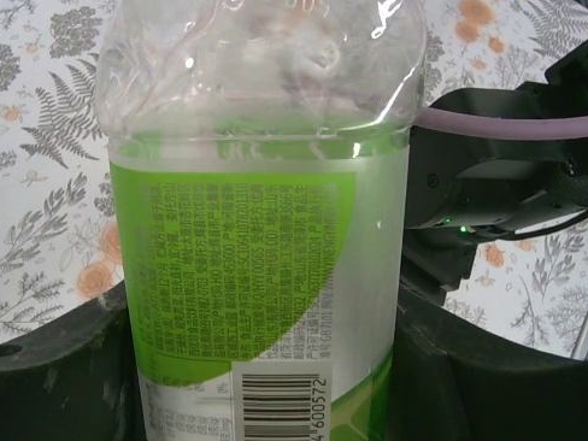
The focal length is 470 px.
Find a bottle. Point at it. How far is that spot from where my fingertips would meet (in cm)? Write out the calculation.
Where the fingertips would meet: pixel (263, 263), depth ≈ 14.9 cm
Bottle: pixel (259, 88), depth ≈ 6.9 cm
Forward = object depth − fingertip depth = 6.9 − 14.9 = -8.0 cm
Right of the fingertips ≈ -0.1 cm
Down from the fingertips ≈ -3.6 cm
Total distance = √(forward² + right² + down²) = √((-8.0)² + (-0.1)² + (-3.6)²) = 8.8 cm
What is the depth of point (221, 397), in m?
0.081
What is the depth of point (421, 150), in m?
0.212
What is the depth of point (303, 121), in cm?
6.8
